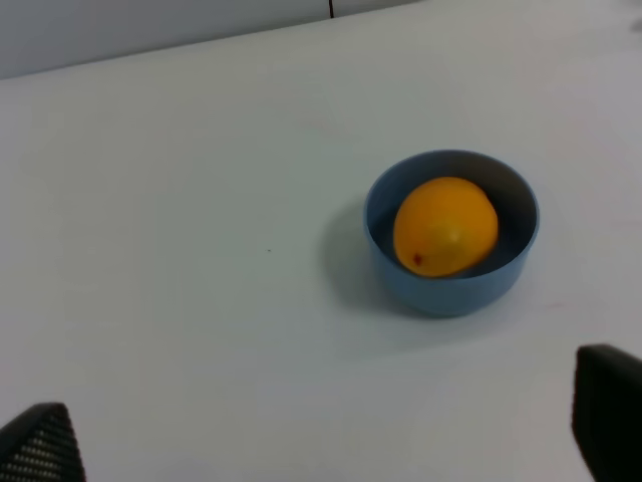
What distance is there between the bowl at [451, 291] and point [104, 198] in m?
0.317 metres
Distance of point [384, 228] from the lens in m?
0.464 metres from the camera.
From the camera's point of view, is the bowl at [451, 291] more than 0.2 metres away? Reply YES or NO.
YES
